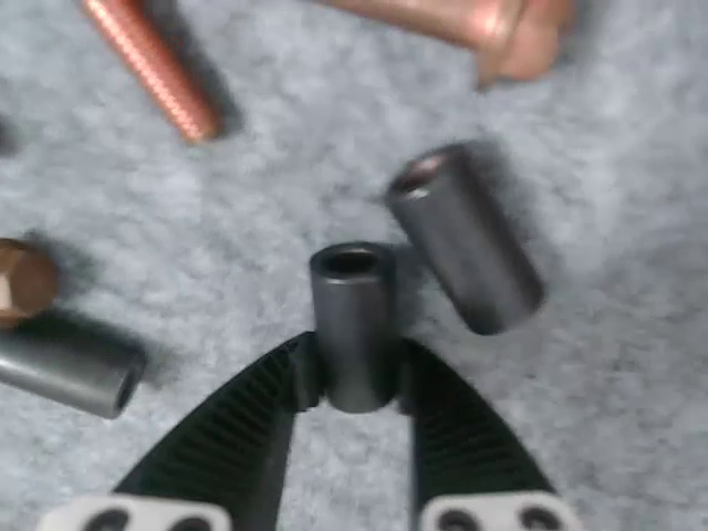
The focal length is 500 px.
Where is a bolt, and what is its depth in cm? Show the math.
Position in the image: (28, 271)
Edge pixels: (28, 246), (28, 318)
Apparent size = 318 - 246 = 72 px
Physical size: about 1.6 cm
Depth = focal length * physical size / apparent size = 500 * 1.6 / 72 = 11.1 cm
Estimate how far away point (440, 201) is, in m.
0.085
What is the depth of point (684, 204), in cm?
9.8
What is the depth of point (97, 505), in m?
0.071
